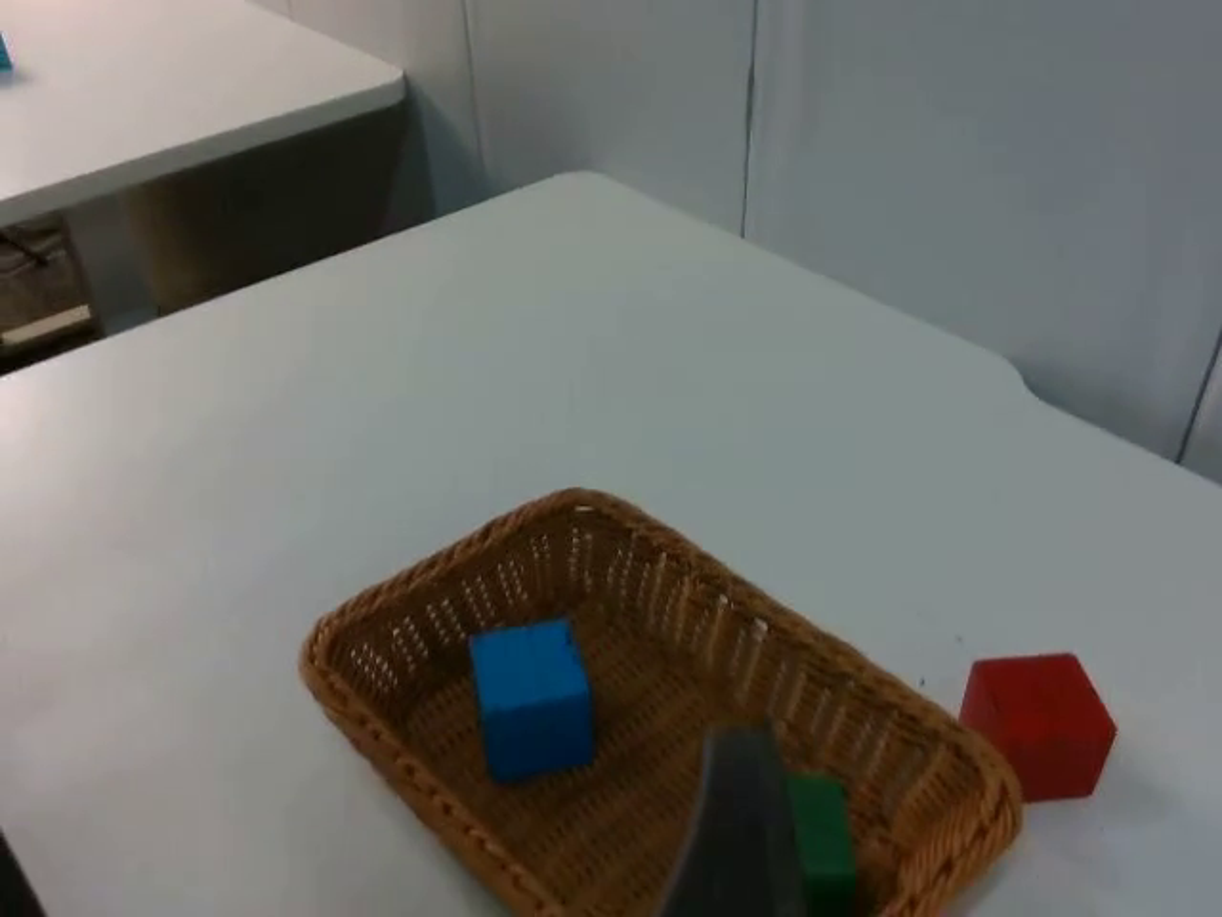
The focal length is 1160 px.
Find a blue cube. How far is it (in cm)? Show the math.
Position in the image: (531, 686)
Edges: (522, 627), (546, 773)
Size in the image = √((546 - 522)² + (773 - 627)²) = 148 px
Real size ≈ 6.9 cm
Depth = focal length · real size / size in the image = 1160 · 6.9 / 148 = 54.1 cm
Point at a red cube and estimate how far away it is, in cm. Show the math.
Position in the image: (1033, 705)
Edges: (1033, 656), (1044, 798)
Size in the image = √((1044 - 1033)² + (798 - 656)²) = 142 px
Real size ≈ 6.5 cm
Depth = focal length · real size / size in the image = 1160 · 6.5 / 142 = 53.1 cm
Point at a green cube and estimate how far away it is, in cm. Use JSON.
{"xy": [816, 797], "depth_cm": 47.4}
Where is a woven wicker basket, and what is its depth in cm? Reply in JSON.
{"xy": [690, 650], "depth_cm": 59.6}
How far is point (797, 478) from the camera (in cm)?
74.0
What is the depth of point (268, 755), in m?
0.573
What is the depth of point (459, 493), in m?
0.733
